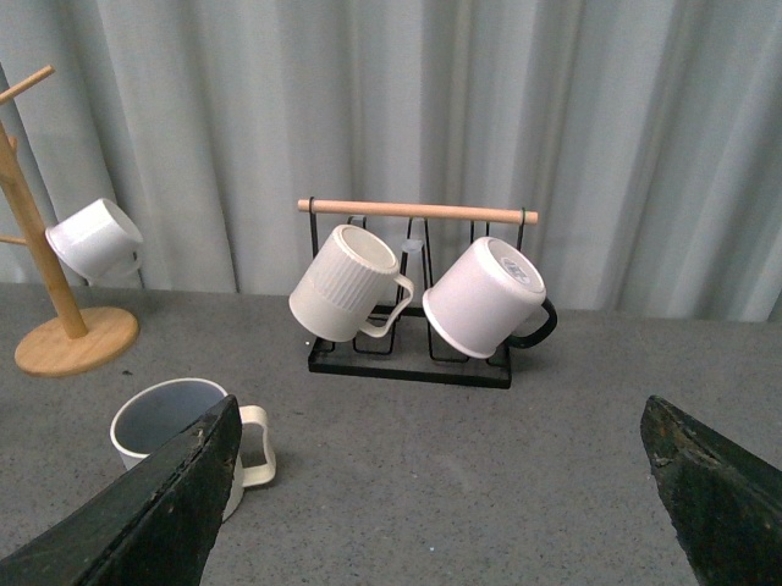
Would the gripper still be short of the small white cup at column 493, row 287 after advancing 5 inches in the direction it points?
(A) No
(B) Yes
(B)
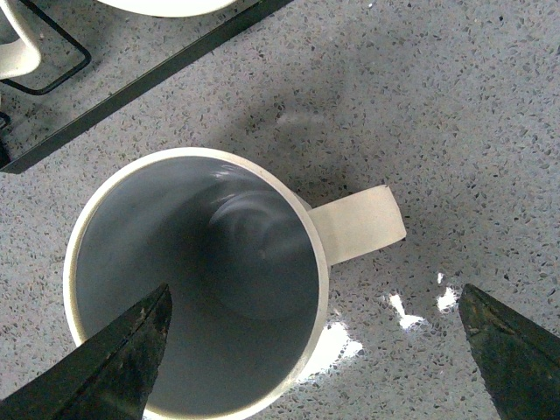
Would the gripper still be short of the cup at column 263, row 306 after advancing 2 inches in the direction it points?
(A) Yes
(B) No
(A)
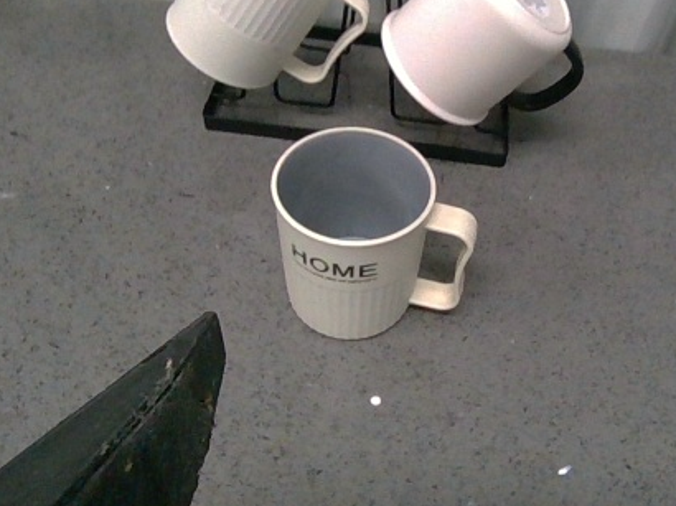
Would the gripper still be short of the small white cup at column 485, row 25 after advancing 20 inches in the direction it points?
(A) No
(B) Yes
(A)
